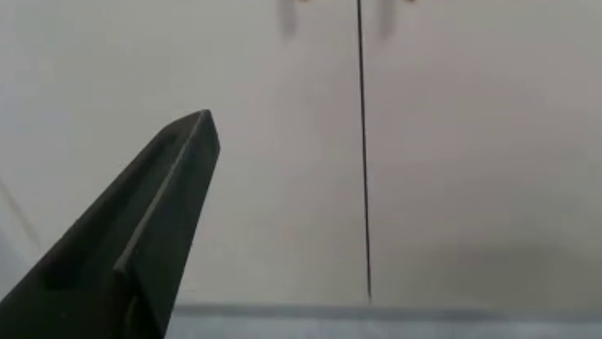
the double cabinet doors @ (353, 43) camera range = 43.2 cm
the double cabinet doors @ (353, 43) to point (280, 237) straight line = 27.6 cm
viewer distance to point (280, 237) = 62.9 cm
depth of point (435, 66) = 43.8 cm
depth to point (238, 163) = 54.8 cm
